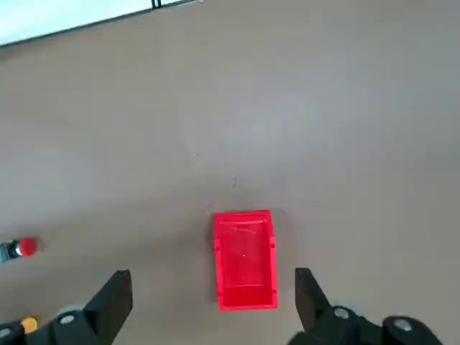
how far do I still have to push forward to be even with the red box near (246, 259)
Measure in centimetres. Leave out the unit. -> 39.8
To grab the red box, do I steer left or right? -> right
